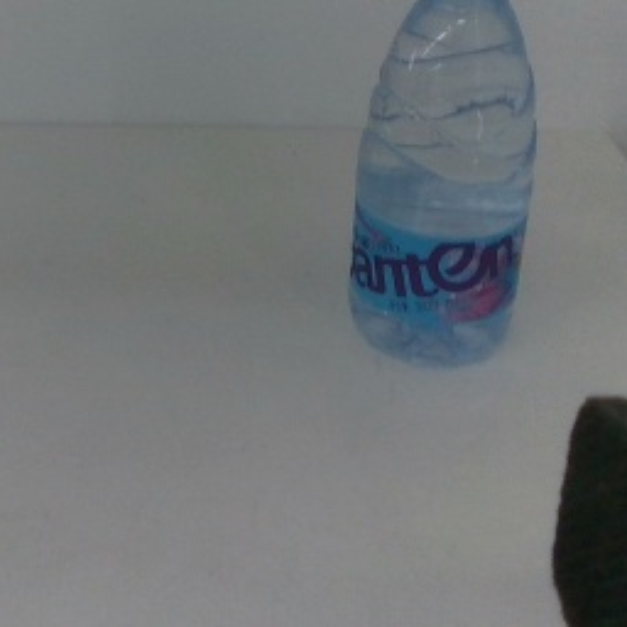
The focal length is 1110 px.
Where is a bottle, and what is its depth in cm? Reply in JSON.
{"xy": [446, 153], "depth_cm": 40.6}
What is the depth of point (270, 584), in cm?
35.2
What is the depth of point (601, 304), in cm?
49.1
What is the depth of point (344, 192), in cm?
58.4
